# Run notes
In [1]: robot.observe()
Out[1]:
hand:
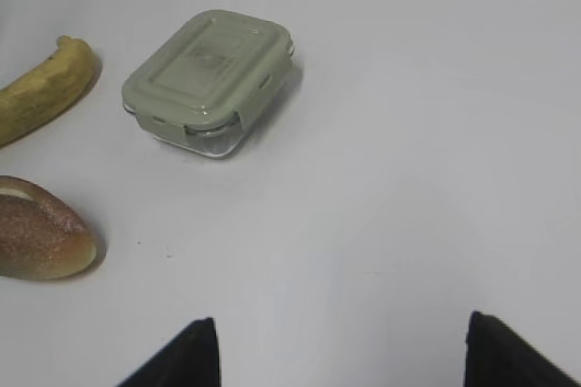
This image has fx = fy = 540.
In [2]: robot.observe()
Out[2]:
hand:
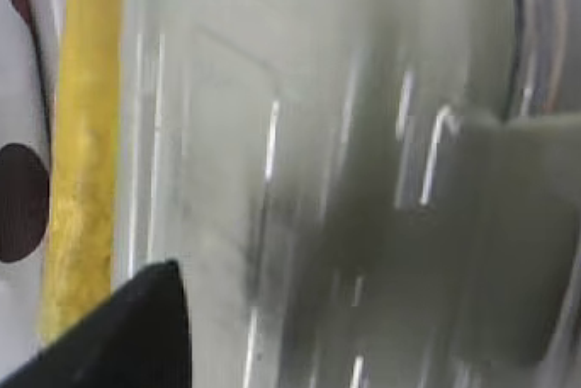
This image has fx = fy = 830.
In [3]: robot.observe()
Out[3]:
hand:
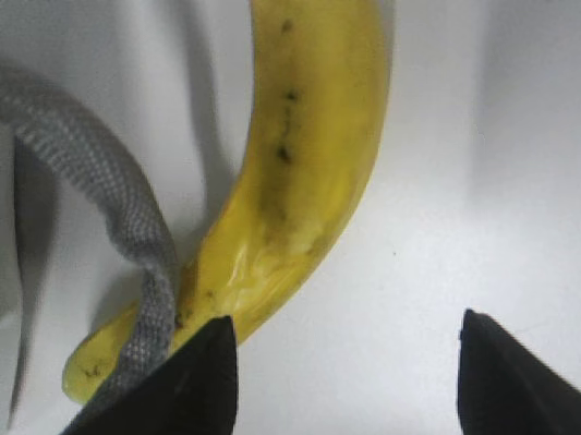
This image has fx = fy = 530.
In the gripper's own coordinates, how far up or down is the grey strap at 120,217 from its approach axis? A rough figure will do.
Estimate: 19 mm up.
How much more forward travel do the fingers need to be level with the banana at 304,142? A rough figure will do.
43 mm forward.
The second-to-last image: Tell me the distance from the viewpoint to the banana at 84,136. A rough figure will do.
It's 269 mm away.
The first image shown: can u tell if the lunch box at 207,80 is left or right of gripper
Left, I think.
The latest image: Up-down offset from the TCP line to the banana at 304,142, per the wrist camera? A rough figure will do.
I'd say 38 mm up.
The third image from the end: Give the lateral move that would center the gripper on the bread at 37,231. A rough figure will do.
Around 198 mm left.
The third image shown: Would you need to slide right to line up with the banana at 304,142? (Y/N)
N.
